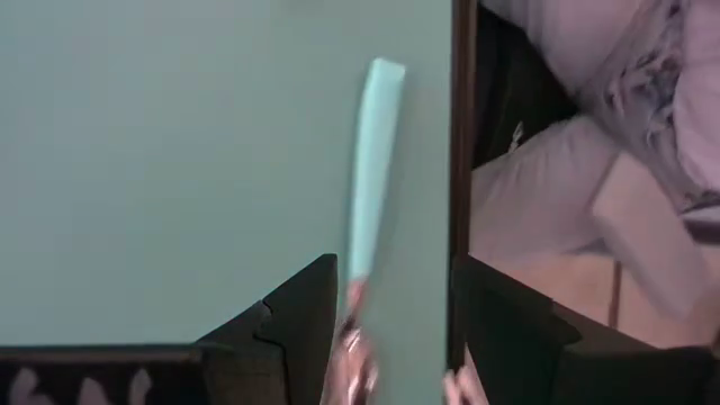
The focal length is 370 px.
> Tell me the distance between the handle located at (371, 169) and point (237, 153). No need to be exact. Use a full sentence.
The distance of the handle located at (371, 169) from point (237, 153) is about 67 mm.
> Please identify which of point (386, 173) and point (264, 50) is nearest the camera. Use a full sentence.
Of point (386, 173) and point (264, 50), the camera is closer to point (264, 50).
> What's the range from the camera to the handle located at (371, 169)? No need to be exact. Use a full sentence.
The depth of the handle located at (371, 169) is 191 mm.
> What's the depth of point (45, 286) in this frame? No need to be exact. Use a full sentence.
From where the picture was taken, point (45, 286) is about 142 mm away.
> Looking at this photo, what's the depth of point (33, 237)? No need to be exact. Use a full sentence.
The photo places point (33, 237) at a depth of 139 mm.
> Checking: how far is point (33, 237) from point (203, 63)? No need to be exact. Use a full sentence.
The distance of point (33, 237) from point (203, 63) is about 96 mm.
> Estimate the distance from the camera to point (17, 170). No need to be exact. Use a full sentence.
As far as I can tell, point (17, 170) is 135 mm from the camera.
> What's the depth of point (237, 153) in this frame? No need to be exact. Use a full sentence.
The photo places point (237, 153) at a depth of 169 mm.
